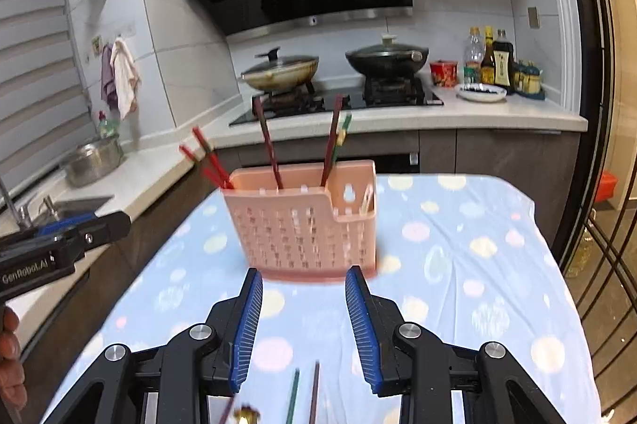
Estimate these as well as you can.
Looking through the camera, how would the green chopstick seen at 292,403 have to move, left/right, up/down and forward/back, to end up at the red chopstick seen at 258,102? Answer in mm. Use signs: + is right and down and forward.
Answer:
[-48, -339, 119]
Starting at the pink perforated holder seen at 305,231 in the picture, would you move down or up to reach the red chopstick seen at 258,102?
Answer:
up
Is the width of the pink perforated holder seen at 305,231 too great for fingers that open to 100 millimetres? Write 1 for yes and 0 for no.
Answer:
1
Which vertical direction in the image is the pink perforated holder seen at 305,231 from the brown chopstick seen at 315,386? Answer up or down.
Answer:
up
